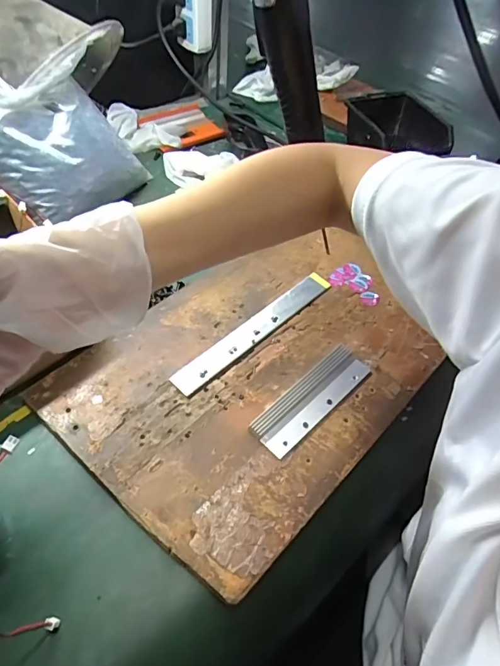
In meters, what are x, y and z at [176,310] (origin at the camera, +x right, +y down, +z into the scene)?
(-0.078, -0.024, 0.468)

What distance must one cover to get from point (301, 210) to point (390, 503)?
0.284m

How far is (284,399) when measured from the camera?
15.97 inches

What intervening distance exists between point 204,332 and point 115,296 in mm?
210

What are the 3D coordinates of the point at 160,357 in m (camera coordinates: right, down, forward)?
(-0.087, 0.024, 0.430)

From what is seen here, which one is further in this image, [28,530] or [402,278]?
[28,530]

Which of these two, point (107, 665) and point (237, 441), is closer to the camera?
point (107, 665)

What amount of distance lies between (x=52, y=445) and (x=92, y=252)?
22.0cm

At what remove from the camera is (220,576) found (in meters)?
0.323

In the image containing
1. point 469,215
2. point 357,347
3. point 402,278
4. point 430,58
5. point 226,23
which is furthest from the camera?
point 430,58

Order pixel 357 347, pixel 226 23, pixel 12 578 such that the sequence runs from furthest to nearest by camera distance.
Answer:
pixel 226 23
pixel 357 347
pixel 12 578

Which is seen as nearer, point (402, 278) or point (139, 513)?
point (402, 278)

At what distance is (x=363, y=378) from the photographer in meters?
0.430

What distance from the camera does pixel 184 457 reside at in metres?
0.373

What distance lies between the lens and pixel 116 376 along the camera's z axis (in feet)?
1.364

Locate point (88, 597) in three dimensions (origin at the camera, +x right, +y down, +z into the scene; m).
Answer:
(-0.115, 0.189, 0.318)

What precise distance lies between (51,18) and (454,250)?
48.3 centimetres

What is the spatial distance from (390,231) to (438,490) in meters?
0.167

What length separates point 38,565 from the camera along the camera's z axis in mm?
328

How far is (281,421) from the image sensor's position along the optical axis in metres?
0.395

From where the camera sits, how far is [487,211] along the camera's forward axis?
225mm

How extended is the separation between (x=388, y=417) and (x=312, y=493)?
0.105 meters

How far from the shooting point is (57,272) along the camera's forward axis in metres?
0.226
